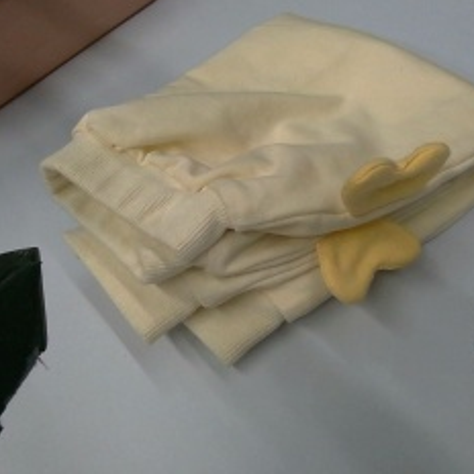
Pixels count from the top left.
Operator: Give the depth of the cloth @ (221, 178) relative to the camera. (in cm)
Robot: 18.0 centimetres
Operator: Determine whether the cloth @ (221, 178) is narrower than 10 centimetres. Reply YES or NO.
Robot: NO
